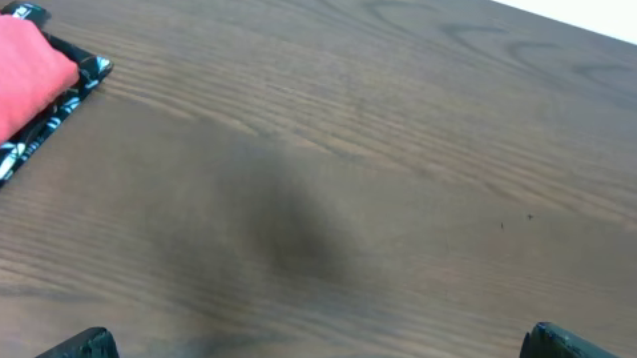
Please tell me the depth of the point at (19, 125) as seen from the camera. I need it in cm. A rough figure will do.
34
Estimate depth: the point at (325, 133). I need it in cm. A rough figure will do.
44
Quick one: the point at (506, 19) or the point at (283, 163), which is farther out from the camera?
point at (506, 19)
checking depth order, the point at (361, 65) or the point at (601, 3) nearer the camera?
point at (361, 65)
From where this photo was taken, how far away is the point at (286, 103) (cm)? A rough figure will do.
45
